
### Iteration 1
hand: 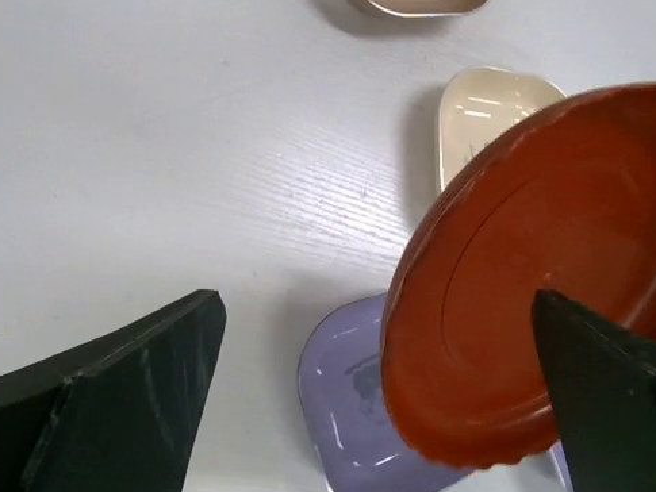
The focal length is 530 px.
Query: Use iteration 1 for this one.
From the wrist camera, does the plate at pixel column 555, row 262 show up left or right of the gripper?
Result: right

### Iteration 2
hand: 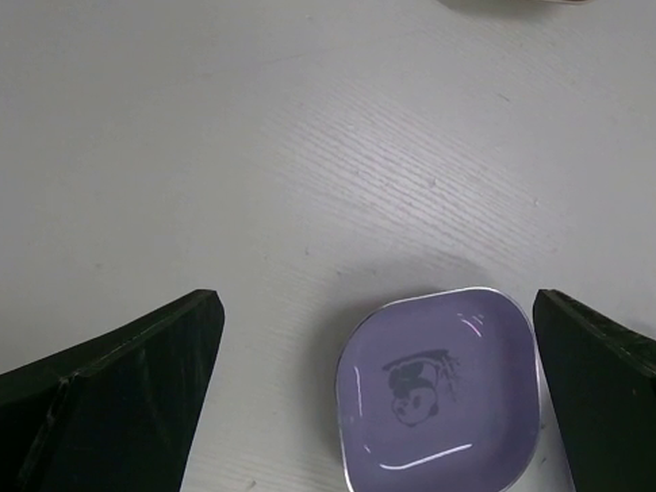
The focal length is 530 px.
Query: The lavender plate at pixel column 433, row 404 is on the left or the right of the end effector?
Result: right
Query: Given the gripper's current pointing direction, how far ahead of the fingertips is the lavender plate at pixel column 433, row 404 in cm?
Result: 6.2

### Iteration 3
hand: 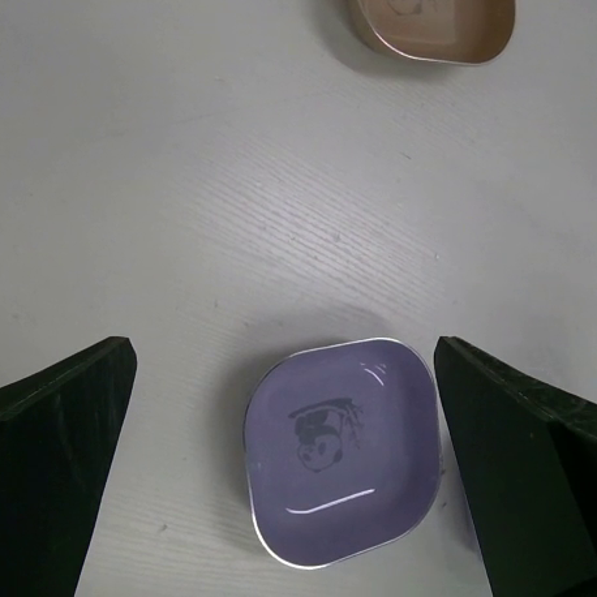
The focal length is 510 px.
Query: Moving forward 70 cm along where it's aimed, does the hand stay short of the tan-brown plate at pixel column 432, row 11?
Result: no
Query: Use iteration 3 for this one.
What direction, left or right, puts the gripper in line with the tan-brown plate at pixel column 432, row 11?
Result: right
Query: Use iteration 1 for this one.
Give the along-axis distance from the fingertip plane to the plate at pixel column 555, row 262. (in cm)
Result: 4.8
